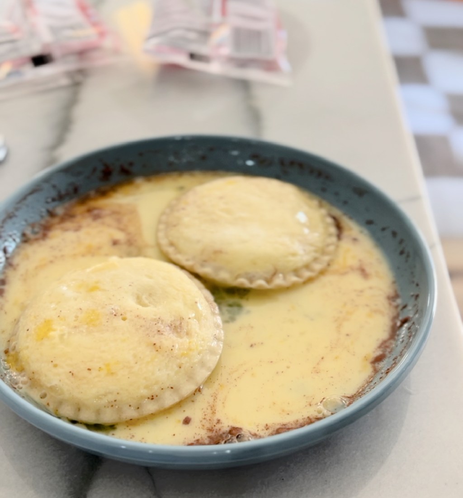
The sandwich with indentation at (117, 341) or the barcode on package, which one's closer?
The sandwich with indentation.
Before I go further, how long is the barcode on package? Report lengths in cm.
3.2 centimetres.
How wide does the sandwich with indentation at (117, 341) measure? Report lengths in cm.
9.8 centimetres.
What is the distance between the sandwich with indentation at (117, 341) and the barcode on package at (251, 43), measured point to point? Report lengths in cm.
31.1 centimetres.
